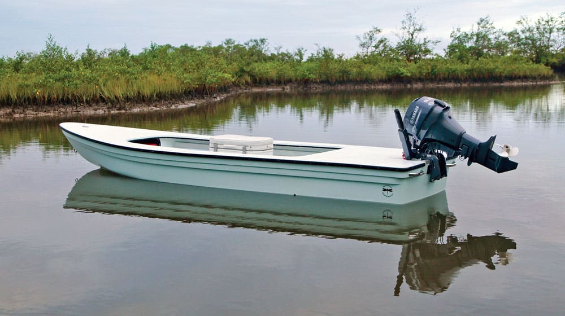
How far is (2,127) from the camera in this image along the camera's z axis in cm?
1488

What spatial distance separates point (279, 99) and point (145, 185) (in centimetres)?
1922

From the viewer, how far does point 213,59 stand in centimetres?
3044

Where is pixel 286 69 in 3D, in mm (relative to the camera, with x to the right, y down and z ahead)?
(218, -5259, 36688)

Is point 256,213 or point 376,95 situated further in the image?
point 376,95

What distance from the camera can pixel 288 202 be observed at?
7.46 meters

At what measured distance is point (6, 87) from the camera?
17.2 metres

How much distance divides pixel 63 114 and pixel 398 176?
13538 millimetres

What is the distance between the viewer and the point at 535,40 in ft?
171

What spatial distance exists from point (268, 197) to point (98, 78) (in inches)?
499

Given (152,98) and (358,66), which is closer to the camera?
(152,98)

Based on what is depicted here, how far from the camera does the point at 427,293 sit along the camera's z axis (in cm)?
462

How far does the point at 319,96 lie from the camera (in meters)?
28.8

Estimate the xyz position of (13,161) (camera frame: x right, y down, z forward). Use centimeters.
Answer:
(-453, 6, 1038)

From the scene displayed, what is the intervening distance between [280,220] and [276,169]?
108 cm

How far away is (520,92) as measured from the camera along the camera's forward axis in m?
29.7

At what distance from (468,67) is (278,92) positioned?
14034 mm

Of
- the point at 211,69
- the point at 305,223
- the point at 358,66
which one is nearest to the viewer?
the point at 305,223

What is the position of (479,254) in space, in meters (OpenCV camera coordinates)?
(1.76, 0.86, 5.52)

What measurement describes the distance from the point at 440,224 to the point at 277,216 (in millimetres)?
1754

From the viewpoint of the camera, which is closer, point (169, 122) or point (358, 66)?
point (169, 122)

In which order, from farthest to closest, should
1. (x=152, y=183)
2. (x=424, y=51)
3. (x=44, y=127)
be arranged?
(x=424, y=51), (x=44, y=127), (x=152, y=183)

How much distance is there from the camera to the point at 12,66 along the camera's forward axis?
22.0 m
